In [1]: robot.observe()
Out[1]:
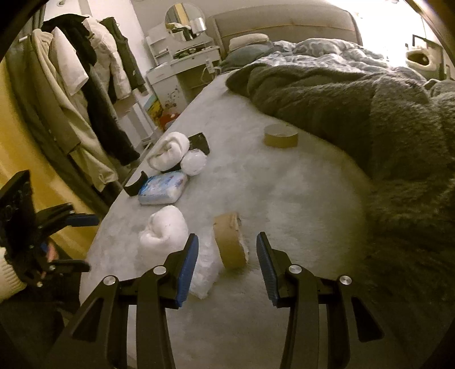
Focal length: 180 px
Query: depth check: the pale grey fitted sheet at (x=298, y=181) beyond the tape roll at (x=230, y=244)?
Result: Yep
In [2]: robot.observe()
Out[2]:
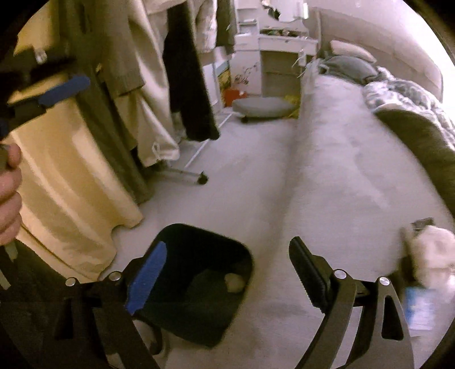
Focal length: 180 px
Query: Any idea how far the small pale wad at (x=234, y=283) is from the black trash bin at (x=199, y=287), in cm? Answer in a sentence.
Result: The black trash bin at (x=199, y=287) lies at a distance from the small pale wad at (x=234, y=283) of about 11.9 cm.
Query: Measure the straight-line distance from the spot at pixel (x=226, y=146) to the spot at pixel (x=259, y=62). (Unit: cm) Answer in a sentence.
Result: distance from the spot at pixel (x=226, y=146) to the spot at pixel (x=259, y=62) is roughly 89.1 cm
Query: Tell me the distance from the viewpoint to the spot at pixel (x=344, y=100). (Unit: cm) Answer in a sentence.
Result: From where the picture was taken, the spot at pixel (x=344, y=100) is about 41.3 cm away.
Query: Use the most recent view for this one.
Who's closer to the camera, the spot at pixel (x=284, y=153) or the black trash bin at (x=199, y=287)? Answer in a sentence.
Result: Between the spot at pixel (x=284, y=153) and the black trash bin at (x=199, y=287), the one closer to the camera is the black trash bin at (x=199, y=287).
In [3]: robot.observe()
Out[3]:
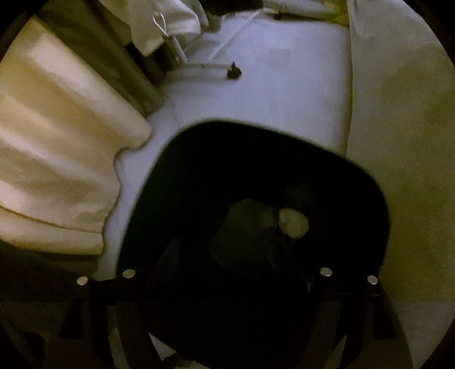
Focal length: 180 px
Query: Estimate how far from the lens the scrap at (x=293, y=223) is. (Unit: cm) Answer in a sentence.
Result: From the lens, the scrap at (x=293, y=223) is about 32.2 cm away.
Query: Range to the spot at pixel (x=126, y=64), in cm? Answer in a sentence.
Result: From where the picture was taken, the spot at pixel (x=126, y=64) is about 32.3 cm away.
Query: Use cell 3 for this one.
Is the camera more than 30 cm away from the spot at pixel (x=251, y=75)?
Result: Yep
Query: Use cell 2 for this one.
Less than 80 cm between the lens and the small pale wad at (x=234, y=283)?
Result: Yep
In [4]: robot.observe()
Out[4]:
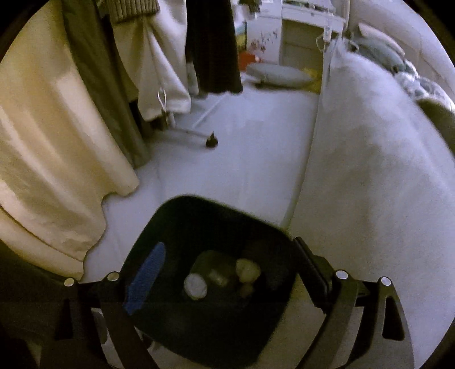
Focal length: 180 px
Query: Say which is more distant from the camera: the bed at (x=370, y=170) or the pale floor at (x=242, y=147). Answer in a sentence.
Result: Between the bed at (x=370, y=170) and the pale floor at (x=242, y=147), the object deeper in the scene is the pale floor.
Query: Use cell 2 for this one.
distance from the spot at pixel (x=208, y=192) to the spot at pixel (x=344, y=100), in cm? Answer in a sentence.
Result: The Euclidean distance from the spot at pixel (x=208, y=192) to the spot at pixel (x=344, y=100) measures 66.8 cm.
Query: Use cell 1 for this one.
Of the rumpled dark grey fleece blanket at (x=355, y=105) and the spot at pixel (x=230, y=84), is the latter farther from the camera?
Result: Yep
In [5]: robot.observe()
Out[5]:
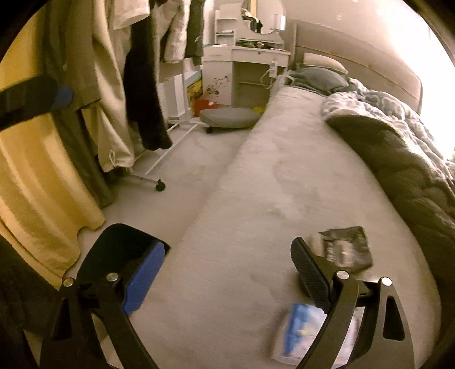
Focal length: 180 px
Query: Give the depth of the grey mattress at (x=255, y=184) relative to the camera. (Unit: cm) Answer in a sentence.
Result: In camera coordinates, the grey mattress at (x=255, y=184) has a depth of 24.4 cm.
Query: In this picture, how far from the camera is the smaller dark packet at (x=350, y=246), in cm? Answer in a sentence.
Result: The distance between the lens and the smaller dark packet at (x=350, y=246) is 14.3 cm.
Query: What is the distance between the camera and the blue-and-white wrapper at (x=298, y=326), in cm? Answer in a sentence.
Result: The range from the camera to the blue-and-white wrapper at (x=298, y=326) is 9.8 cm.
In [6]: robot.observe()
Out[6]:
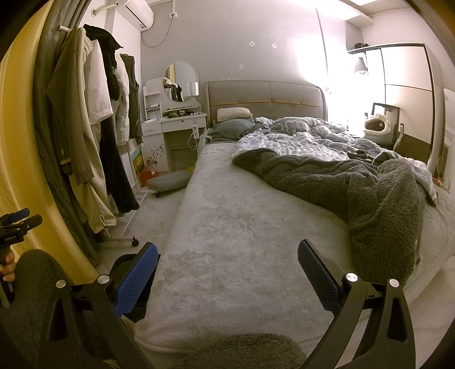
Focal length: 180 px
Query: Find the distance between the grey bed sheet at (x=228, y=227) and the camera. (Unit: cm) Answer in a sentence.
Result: Relative to the camera, the grey bed sheet at (x=228, y=227) sits at a depth of 40.6 cm.
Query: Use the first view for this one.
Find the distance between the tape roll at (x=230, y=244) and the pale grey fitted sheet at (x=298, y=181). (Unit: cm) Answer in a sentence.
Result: In the real scene, the tape roll at (x=230, y=244) and the pale grey fitted sheet at (x=298, y=181) are separated by 11.8 cm, point to point.
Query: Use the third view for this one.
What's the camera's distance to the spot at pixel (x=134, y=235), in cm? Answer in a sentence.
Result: Looking through the camera, the spot at pixel (x=134, y=235) is about 15.1 cm away.
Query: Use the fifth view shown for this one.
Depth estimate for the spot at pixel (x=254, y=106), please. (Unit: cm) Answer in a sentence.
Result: The distance from the camera to the spot at pixel (x=254, y=106) is 154.0 cm.
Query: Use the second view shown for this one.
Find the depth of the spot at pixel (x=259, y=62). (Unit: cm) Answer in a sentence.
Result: The depth of the spot at pixel (x=259, y=62) is 116.7 cm.
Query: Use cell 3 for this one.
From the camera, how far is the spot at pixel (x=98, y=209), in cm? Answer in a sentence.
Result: From where the picture was taken, the spot at pixel (x=98, y=209) is about 42.9 cm away.
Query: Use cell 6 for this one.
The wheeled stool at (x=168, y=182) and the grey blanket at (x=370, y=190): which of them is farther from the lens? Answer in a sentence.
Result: Out of the wheeled stool at (x=168, y=182) and the grey blanket at (x=370, y=190), the one further from the camera is the wheeled stool.
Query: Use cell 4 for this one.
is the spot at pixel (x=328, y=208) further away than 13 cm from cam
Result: Yep
